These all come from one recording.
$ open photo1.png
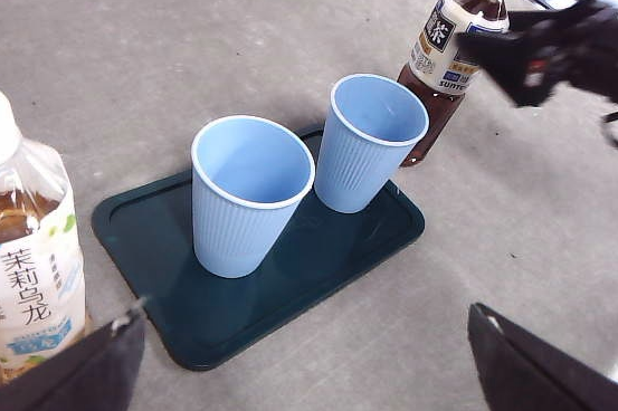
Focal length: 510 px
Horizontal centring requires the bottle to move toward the left.
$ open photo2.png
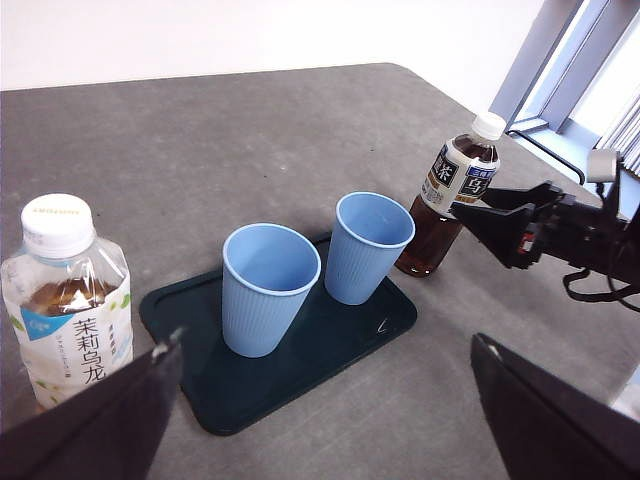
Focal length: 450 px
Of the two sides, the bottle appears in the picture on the left.
